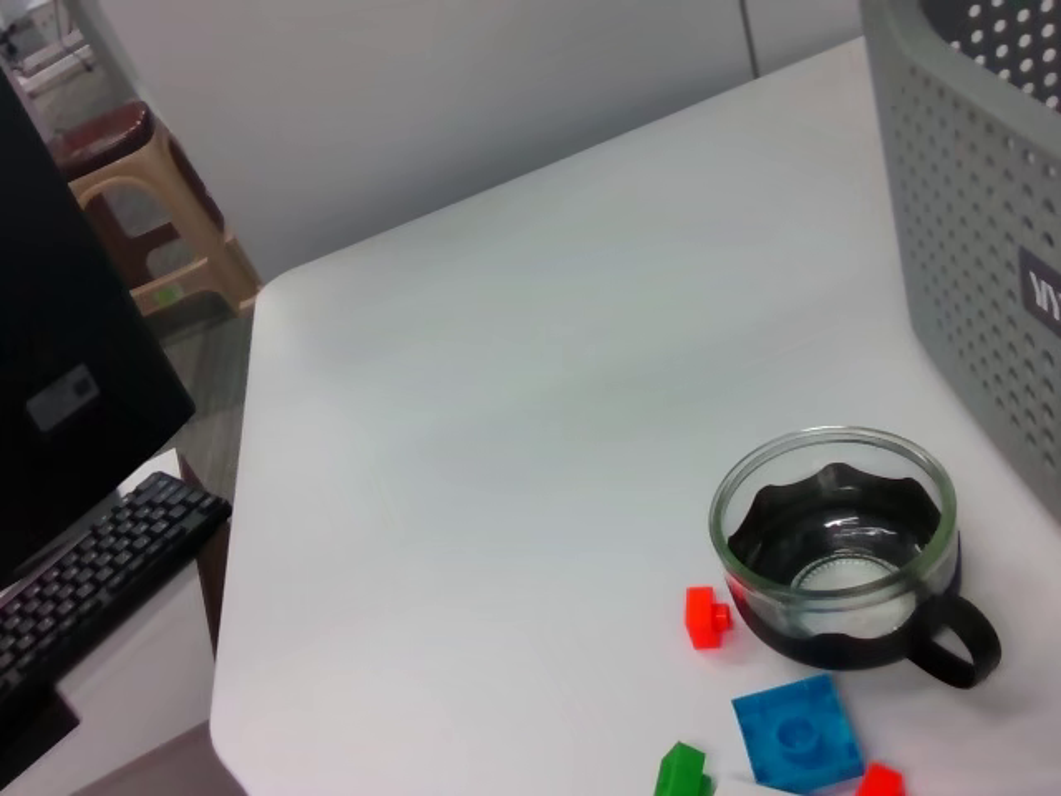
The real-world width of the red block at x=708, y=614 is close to 1.6 cm.
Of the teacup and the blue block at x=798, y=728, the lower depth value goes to the blue block.
